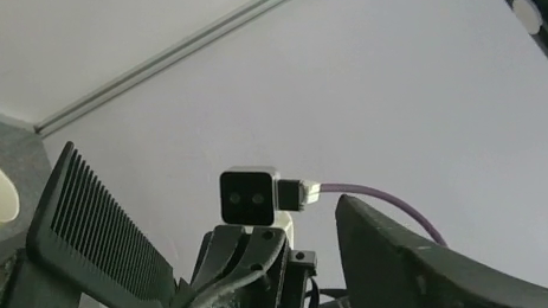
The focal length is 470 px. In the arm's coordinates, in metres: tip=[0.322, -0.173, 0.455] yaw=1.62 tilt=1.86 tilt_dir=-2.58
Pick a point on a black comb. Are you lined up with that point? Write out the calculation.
Black comb: at (83, 236)
Spot straight below the gripper: (130, 257)
Error right in the picture ≈ -0.020 m
Error up in the picture ≈ -0.021 m (measured parallel to the ground, though from here the point appears above the landing spot)
Picture right, in the arm's axes = (cos(yaw), sin(yaw)) = (cos(1.62), sin(1.62)) = (-0.049, 0.999)
Picture up, in the arm's axes = (-sin(yaw), cos(yaw)) = (-0.999, -0.049)
Move = error right · picture right + error up · picture up = -0.020 · (-0.049, 0.999) + (-0.021) · (-0.999, -0.049) = (0.022, -0.019) m
Goal = tip + move = (0.322, -0.173) + (0.022, -0.019) = (0.344, -0.192) m
Length of the move = √(0.022² + (-0.019)²) = 0.029 m
Lined up (within 0.02 m)? 0.029 ≥ 0.02, so no
